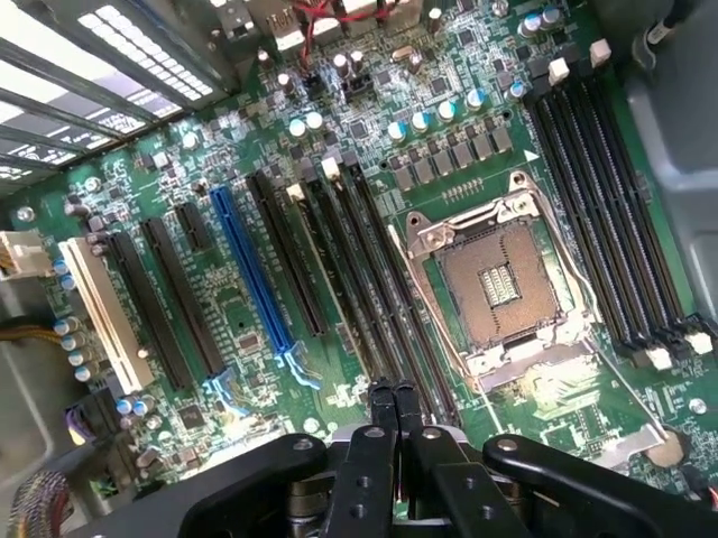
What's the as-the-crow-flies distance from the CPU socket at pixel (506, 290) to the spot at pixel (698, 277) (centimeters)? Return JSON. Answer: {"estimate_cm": 9.3}
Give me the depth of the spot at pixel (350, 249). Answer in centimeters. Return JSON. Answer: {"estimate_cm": 22.9}
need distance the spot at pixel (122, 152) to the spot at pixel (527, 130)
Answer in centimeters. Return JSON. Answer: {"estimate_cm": 21.0}
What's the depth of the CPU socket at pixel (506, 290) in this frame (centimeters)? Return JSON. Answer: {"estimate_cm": 22.9}
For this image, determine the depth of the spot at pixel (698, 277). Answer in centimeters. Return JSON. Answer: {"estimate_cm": 21.6}
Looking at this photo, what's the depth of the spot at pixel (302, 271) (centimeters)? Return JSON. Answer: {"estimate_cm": 22.6}
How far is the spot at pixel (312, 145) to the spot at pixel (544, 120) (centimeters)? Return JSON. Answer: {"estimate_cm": 11.6}
